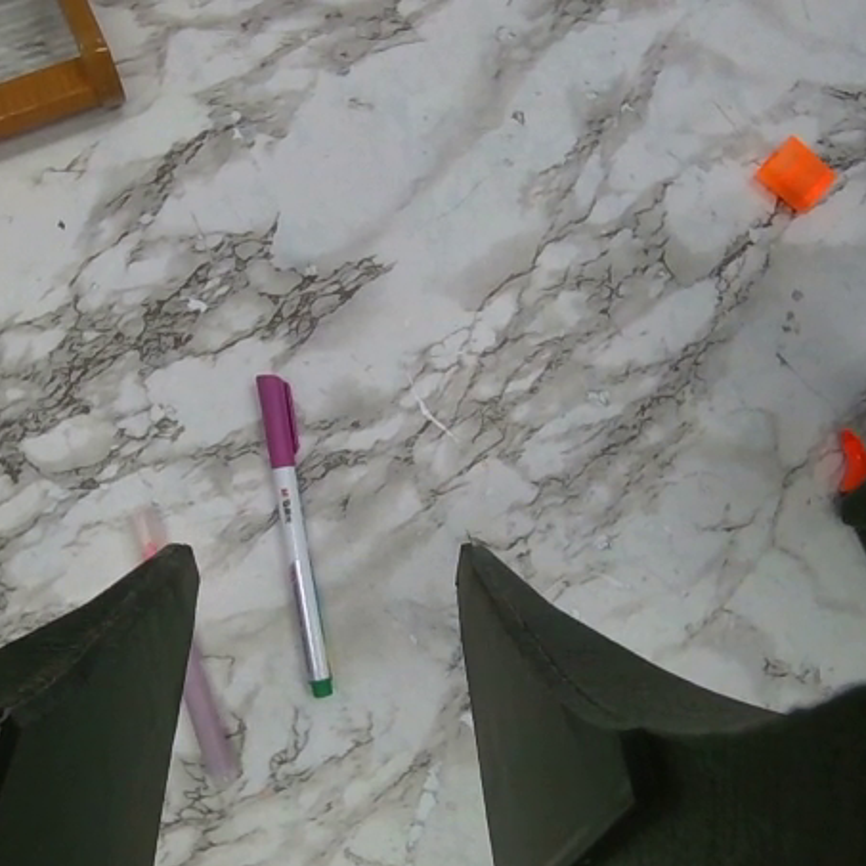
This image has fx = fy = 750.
Question: Assuming grippers parked at each side edge of the image and the closer one picks things up, will the left gripper pick up the pink pen seen at column 199, row 691?
Answer: yes

Question: Suppose you trimmed away the left half of the picture. Would most of the silver pen seen at column 299, row 574 remain?
Answer: no

Question: If the purple cap seen at column 274, row 410 is dragged toward the orange cap seen at column 796, row 171, which side of the purple cap seen at column 274, row 410 leads, left or right?
Answer: right

Question: Using screen coordinates where y increases downward, is the dy needed to move a cursor from the orange cap seen at column 796, row 171 to the pink pen seen at column 199, row 691 negative or positive?
Answer: positive

Question: Would the test x > width / 2 evaluate to true for the pink pen seen at column 199, row 691?
Answer: no

Question: Treating the picture as a map oriented with south at the top, which is further south: the purple cap seen at column 274, row 410 or the silver pen seen at column 299, row 574?
Answer: the purple cap

